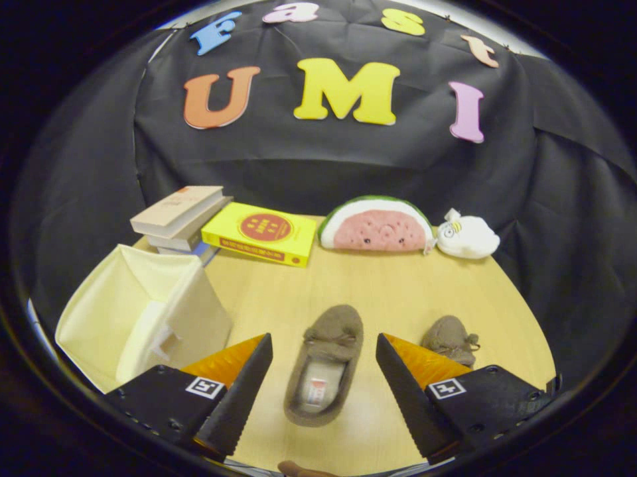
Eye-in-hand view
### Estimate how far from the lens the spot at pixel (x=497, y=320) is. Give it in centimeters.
30.8 centimetres.

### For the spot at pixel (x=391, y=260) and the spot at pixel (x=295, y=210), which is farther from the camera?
The spot at pixel (x=295, y=210).

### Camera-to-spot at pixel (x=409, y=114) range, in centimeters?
59.2 centimetres.

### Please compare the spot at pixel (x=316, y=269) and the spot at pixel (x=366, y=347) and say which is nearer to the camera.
The spot at pixel (x=366, y=347).

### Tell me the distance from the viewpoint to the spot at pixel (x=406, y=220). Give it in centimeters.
49.8 centimetres.

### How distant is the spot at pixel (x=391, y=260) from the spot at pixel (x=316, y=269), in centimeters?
19.2 centimetres.

